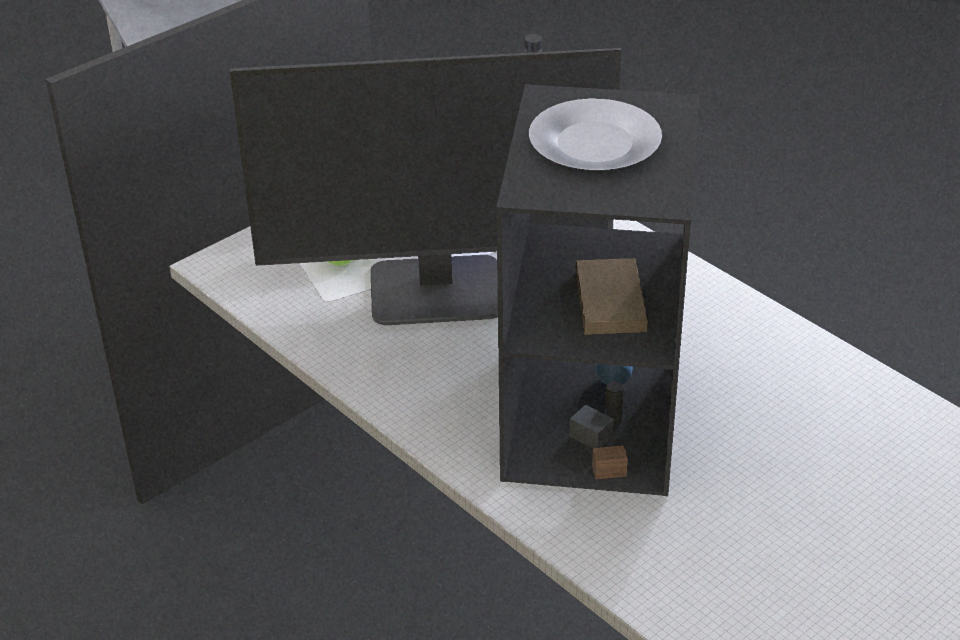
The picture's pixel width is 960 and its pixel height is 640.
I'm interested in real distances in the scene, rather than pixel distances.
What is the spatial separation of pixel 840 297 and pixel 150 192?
1786 millimetres

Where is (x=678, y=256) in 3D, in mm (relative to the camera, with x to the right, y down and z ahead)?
(291, -93, 2315)

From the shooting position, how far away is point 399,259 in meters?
2.715

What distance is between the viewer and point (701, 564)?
2.176m

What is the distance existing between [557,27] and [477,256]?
2457 millimetres

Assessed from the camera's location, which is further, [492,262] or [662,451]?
[492,262]

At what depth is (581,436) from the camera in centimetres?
235.2

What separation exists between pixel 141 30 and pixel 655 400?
2.209 meters

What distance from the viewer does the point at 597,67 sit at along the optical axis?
7.895ft

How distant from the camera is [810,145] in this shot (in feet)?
14.636

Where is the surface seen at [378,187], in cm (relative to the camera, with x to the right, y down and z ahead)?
(-16.2, -21.1, 251.4)

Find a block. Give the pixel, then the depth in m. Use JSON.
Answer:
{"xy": [609, 462], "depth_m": 2.279}

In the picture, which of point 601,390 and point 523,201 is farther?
point 601,390

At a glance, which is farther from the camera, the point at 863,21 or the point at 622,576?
the point at 863,21

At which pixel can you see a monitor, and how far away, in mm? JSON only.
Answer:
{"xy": [396, 168], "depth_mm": 2494}

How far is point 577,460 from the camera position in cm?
233.0

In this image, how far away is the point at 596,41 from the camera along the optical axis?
494.6cm

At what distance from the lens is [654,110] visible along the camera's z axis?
7.138ft

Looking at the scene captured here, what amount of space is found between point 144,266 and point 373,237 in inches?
27.90
